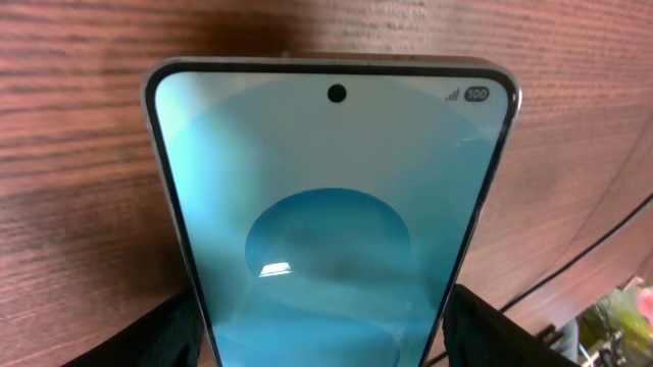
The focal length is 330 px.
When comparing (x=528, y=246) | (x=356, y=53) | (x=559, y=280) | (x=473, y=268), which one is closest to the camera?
(x=356, y=53)

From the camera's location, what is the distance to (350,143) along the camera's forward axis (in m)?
0.064

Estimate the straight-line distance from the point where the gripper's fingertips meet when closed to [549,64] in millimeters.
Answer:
126

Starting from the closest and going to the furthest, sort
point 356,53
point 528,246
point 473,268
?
point 356,53 < point 473,268 < point 528,246

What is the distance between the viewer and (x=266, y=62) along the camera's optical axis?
56 millimetres

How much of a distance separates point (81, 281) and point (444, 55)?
114 mm

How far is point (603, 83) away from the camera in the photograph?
0.162 meters

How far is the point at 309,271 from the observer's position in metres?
0.081

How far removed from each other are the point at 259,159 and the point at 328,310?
0.159 ft

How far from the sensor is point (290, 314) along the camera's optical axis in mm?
89

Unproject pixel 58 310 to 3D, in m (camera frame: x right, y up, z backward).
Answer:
(-0.064, -0.030, -0.078)

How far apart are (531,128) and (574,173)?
0.087 metres

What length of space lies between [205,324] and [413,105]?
0.262 feet

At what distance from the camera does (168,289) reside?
0.091 m

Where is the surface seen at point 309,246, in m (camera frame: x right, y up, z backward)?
(-0.004, -0.014, -0.077)

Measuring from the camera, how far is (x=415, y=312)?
0.305ft

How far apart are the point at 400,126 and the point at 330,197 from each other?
2.0cm

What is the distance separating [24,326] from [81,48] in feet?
0.216

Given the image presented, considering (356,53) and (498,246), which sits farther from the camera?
(498,246)

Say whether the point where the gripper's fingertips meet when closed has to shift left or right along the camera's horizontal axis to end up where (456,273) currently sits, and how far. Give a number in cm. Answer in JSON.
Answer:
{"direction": "right", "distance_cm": 3.5}

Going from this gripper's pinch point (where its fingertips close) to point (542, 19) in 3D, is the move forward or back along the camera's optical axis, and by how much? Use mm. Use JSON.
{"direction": "forward", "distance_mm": 19}

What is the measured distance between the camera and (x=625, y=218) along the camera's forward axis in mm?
355

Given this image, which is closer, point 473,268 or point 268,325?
point 268,325

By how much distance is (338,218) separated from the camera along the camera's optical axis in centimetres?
7.3

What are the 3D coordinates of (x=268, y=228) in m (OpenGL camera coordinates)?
(-0.013, -0.010, -0.073)

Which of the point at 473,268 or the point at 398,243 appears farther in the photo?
the point at 473,268

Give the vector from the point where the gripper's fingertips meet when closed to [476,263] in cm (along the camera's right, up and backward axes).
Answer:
(9.1, -1.4, -10.2)
